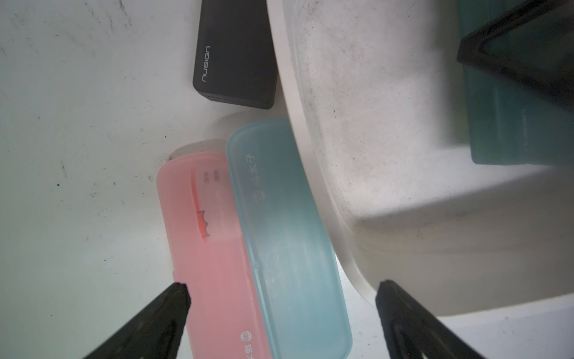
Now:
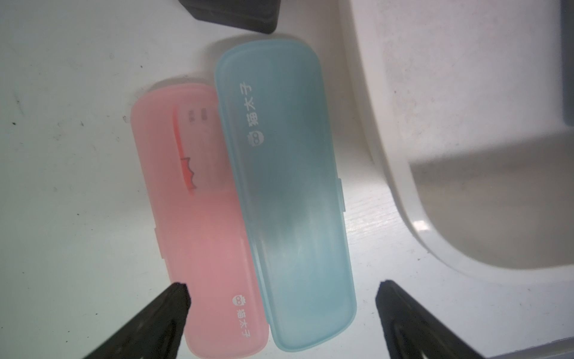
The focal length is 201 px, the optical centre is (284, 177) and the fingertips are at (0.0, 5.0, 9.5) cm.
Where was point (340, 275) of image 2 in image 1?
[334, 310]
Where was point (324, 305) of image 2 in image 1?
[322, 339]
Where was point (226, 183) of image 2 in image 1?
[235, 232]
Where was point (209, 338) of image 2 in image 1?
out of view
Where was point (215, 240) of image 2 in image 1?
[224, 280]
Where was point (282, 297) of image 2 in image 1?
[284, 332]
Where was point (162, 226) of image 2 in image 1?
[179, 269]
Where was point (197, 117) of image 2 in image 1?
[211, 177]
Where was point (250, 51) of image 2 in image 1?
[254, 129]
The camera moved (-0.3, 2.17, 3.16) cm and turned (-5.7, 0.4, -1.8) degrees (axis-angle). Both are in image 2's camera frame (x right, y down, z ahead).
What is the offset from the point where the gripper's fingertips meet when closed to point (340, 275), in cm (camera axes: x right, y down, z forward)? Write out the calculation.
In image 1: (334, 310)
Lens distortion: small, but non-square pixels can throw off triangulation
Estimated depth ≈ 15.3 cm
Right of the camera ≈ 4.2 cm
Down from the camera ≈ 7.0 cm
Offset = (right, down, depth) - fingertips = (4.2, 7.0, 15.3) - (0.0, 5.0, 9.5) = (4.2, 2.0, 5.8) cm
Is that point where the fingertips would close? no
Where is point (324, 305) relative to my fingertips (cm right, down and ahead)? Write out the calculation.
In image 1: (322, 339)
Lens distortion: small, but non-square pixels can throw off triangulation
Estimated depth ≈ 15.4 cm
Right of the camera ≈ 3.0 cm
Down from the camera ≈ 9.2 cm
Offset = (right, down, depth) - fingertips = (3.0, 9.2, 15.4) - (0.0, 5.0, 9.5) = (3.0, 4.2, 5.9) cm
Is that point where the fingertips would close? no
